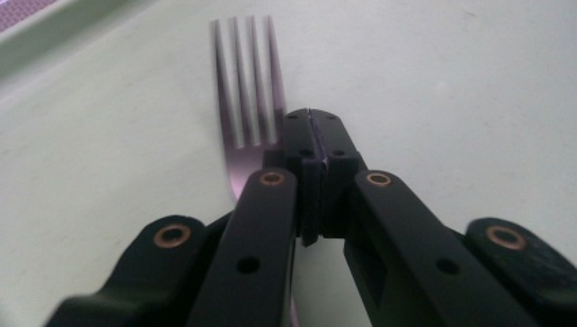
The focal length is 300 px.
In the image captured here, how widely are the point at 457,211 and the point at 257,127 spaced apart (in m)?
0.083

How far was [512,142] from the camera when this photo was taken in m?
0.122

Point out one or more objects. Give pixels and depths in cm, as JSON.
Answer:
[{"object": "metal fork", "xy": [248, 161], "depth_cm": 9.8}, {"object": "tray", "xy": [442, 82], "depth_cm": 12.2}]

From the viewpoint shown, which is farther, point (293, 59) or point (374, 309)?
point (293, 59)

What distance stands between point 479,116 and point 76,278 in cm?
15.9

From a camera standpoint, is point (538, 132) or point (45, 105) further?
point (538, 132)

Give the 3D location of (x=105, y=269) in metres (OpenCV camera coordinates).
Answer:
(-0.058, 0.034, 0.094)

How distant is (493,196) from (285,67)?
0.097 m

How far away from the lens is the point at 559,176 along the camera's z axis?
0.404ft

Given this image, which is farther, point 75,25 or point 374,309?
point 75,25

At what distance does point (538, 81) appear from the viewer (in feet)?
0.424

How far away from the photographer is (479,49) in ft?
0.418

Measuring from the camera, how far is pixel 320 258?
0.104 meters

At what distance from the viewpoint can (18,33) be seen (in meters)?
0.093

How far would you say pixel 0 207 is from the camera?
3.62 inches

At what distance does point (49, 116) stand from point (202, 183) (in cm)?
5.5

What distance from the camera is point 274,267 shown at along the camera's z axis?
52mm

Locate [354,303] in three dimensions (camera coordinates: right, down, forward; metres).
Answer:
(0.023, 0.049, 0.103)
